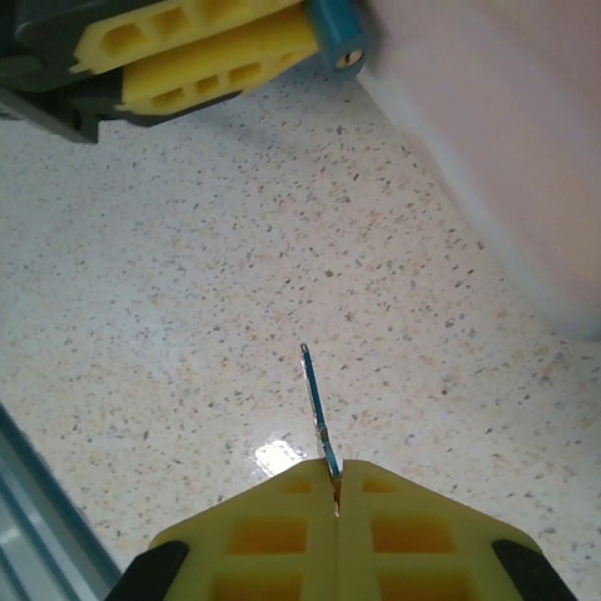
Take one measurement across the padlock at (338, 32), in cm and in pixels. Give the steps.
Real size ≈ 1.1 cm
Edge pixels: (318, 39), (361, 26)
Size in the image = √((361 − 318)² + (39 − 26)²) = 45 px
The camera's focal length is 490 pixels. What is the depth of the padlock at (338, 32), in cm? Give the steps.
Depth = focal length × real size / size in the image = 490 × 1.1 / 45 = 12.0 cm
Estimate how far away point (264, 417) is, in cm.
23.2
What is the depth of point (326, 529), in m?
0.067
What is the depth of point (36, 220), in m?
0.369
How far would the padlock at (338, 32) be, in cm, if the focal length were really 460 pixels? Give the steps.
Depth = focal length × real size / size in the image = 460 × 1.1 / 45 = 11.2 cm
